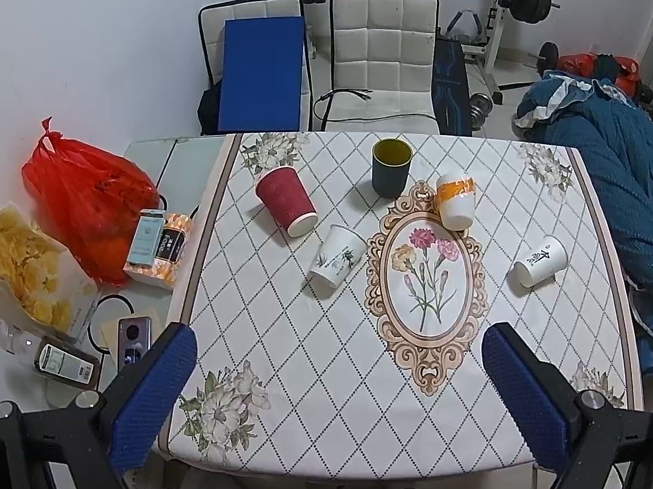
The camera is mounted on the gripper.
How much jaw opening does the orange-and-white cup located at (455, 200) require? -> About 7.6 centimeters
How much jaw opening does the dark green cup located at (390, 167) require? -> About 6.8 centimeters
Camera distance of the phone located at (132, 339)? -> About 53.4 centimeters
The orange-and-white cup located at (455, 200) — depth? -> About 60.7 centimeters
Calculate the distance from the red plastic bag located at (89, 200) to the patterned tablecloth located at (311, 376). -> About 50.6 centimeters
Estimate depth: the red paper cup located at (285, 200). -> About 61.4 centimeters
